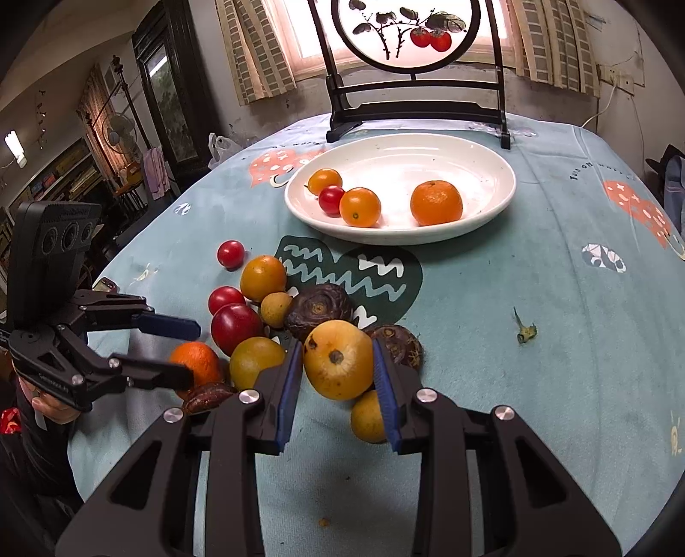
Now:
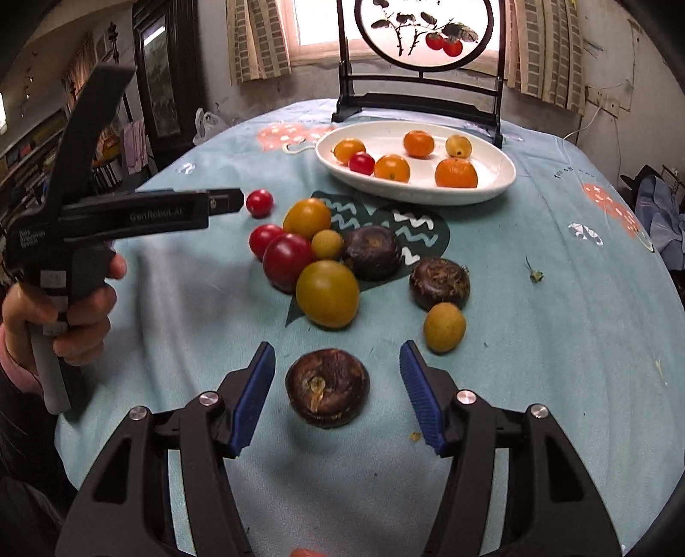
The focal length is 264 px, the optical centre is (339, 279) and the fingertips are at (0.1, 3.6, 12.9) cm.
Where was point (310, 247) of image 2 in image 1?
[258, 313]
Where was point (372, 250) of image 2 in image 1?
[312, 319]
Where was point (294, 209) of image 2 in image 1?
[247, 269]
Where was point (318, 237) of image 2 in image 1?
[265, 302]
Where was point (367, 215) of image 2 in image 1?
[332, 263]
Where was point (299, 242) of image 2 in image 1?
[242, 312]
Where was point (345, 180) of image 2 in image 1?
[310, 225]
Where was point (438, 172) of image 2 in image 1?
[413, 203]
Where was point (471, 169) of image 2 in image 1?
[452, 195]
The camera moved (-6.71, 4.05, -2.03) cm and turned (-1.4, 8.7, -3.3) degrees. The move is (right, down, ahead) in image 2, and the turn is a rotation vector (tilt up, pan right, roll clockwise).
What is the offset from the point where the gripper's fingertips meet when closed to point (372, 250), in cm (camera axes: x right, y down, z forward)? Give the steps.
Match in image 1: (312, 319)
Lens distortion: small
Without the rotation = (312, 319) rotated by (1.4, -8.7, 3.3) degrees = (269, 311)
Disparity in x = 269 - 372 = -103 px
Pixels from centre = 269 - 339 = -70 px
Depth = (focal length * move right - pixels from centre * move ahead) / disparity = (264 * (-6.71) - (-70) * (-2.03)) / (-103) = (-1771.44 - 142.1) / (-103) = -1913.54 / (-103) = 18.6 cm
Right of the camera = (x - centre x) * depth / focal length = (372 - 339) * 18.6 / 264 = 2.3 cm
Down from the camera = (y - centre y) * depth / focal length = (250 - 279) * 18.6 / 264 = -2.0 cm
Offset = (right, down, depth) - fingertips = (2.3, -2.0, 18.6) - (0.1, 3.6, 12.9) = (2.2, -5.6, 5.7) cm
Between the fingers? no
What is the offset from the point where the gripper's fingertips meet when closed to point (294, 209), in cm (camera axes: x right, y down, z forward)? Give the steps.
Match in image 1: (247, 269)
Lens distortion: small
Without the rotation = (247, 269) rotated by (1.4, -8.7, 3.3) degrees = (200, 255)
Disparity in x = 200 - 294 = -94 px
Pixels from centre = 200 - 339 = -139 px
Depth = (focal length * move right - pixels from centre * move ahead) / disparity = (264 * (-6.71) - (-139) * (-2.03)) / (-94) = (-1771.44 - 282.17) / (-94) = -2053.61 / (-94) = 21.8 cm
Right of the camera ~ -3.8 cm
Down from the camera ~ -6.0 cm
Offset = (right, down, depth) - fingertips = (-3.8, -6.0, 21.8) - (0.1, 3.6, 12.9) = (-3.9, -9.6, 8.9) cm
Between the fingers? no
